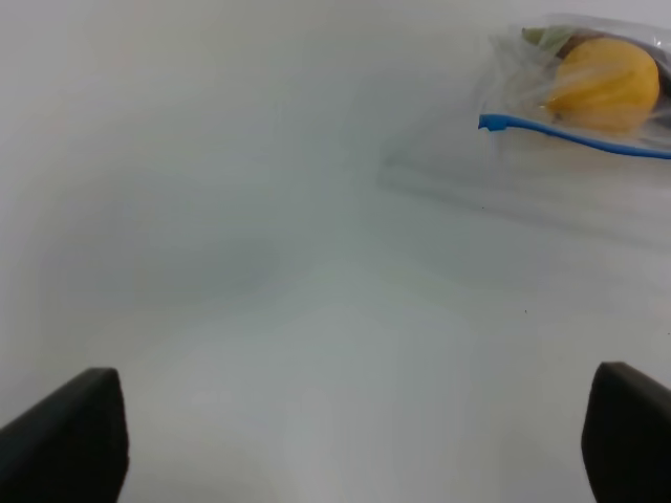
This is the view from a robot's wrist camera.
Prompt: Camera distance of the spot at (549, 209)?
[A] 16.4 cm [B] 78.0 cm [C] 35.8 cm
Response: [C]

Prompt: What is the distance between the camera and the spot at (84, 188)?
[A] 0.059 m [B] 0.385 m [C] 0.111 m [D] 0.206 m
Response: [B]

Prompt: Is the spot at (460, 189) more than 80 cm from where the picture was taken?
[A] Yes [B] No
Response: [B]

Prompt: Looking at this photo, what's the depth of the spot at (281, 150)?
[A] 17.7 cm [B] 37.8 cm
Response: [B]

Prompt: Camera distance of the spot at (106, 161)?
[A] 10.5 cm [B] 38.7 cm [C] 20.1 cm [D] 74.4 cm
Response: [B]

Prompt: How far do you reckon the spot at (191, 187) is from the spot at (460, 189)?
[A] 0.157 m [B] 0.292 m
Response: [A]

